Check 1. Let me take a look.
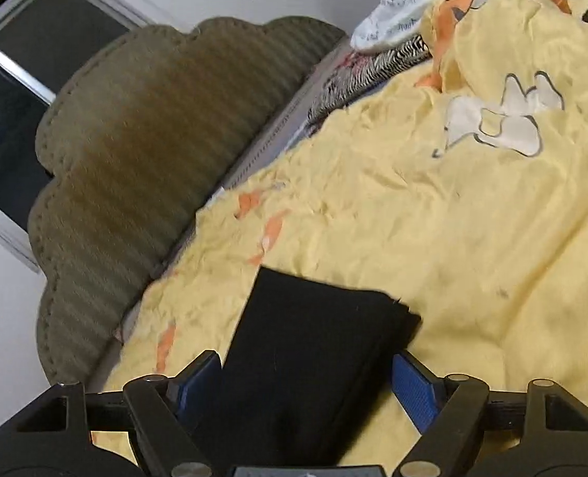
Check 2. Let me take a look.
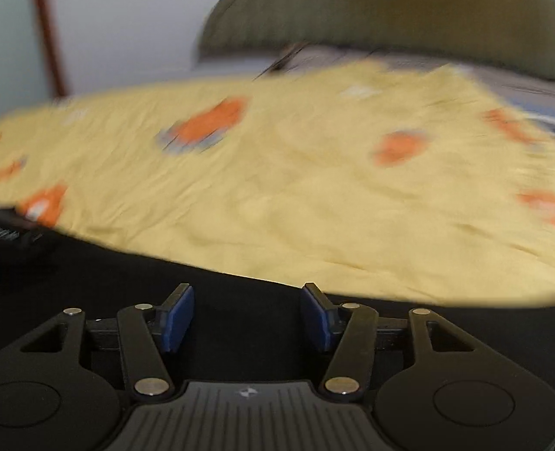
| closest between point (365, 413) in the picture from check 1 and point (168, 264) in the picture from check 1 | Point (365, 413) in the picture from check 1 |
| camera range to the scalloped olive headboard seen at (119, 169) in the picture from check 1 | 1.32 m |
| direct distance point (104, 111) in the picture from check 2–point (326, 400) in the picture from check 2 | 0.69 m |
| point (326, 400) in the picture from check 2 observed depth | 0.05 m |
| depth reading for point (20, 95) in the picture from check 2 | 0.99 m |
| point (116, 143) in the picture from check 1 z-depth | 1.32 m |
